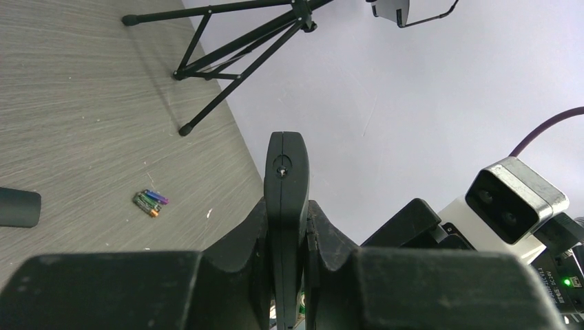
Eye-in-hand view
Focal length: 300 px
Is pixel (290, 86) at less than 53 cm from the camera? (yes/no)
no
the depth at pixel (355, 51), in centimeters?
I'd say 74.0 cm.
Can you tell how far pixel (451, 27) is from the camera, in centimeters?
Roughly 68.4 cm from the viewpoint.
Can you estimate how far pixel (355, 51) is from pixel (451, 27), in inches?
approx 8.7 in
